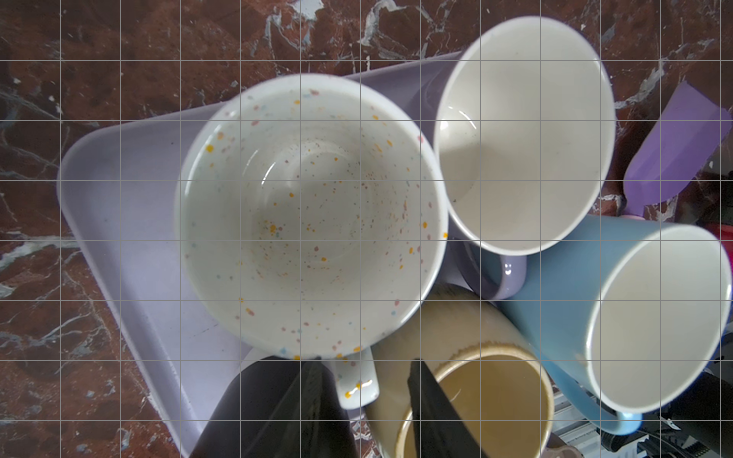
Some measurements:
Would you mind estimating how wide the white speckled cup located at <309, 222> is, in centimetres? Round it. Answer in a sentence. The white speckled cup located at <309, 222> is approximately 9 cm in width.
